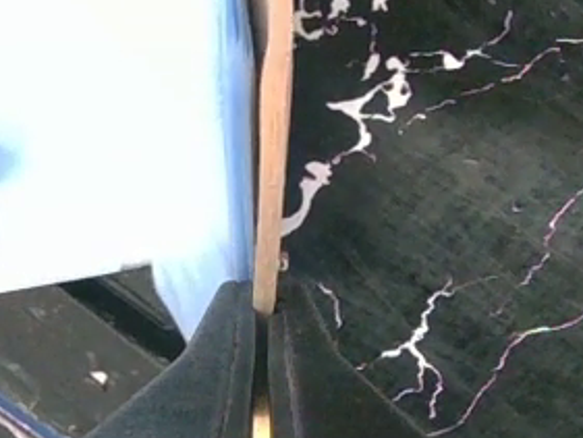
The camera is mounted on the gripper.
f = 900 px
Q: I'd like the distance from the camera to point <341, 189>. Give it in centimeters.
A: 20.1 centimetres
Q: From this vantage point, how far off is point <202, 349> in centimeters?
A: 10.9 centimetres
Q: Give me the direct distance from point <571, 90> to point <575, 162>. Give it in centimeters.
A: 1.6 centimetres
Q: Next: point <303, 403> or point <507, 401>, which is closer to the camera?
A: point <303, 403>
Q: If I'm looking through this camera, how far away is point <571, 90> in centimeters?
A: 17.0 centimetres
